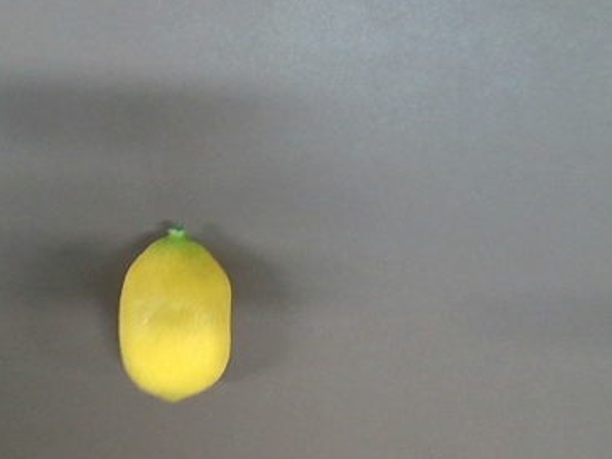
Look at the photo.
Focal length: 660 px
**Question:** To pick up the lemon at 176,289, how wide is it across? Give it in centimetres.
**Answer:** 5.5 cm.

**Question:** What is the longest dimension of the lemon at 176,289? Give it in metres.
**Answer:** 0.090 m.

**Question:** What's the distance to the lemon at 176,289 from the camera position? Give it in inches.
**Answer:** 12.6 in.

